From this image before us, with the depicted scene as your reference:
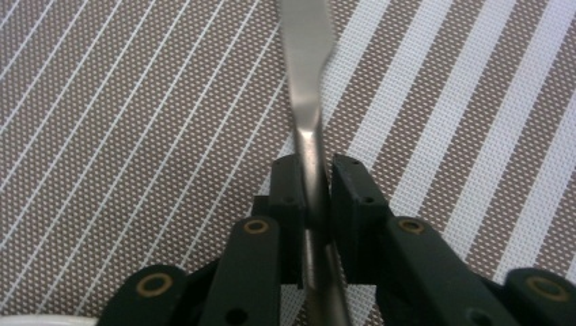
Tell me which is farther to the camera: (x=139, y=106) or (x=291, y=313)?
(x=139, y=106)

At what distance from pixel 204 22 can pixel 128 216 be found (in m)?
0.082

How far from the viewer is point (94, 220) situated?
0.361 feet

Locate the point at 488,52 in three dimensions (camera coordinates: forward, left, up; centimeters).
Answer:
(11.4, -7.8, 4.3)

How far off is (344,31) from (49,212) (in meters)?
0.133

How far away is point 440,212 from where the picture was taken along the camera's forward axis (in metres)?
0.106

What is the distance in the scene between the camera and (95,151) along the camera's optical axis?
11.3 cm

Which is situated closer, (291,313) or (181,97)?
(291,313)

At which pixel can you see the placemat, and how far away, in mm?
[136, 102], 115 mm

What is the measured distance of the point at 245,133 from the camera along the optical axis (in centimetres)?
11.2

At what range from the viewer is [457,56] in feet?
0.374

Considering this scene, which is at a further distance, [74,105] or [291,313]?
[74,105]

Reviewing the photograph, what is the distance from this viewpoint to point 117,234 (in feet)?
0.358

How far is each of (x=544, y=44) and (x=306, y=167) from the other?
0.108m

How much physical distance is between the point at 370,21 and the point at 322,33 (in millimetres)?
20

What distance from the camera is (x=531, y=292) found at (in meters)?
0.053

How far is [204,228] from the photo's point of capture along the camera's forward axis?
10.8 centimetres

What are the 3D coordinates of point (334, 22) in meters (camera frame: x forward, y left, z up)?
(0.117, -0.019, 0.056)
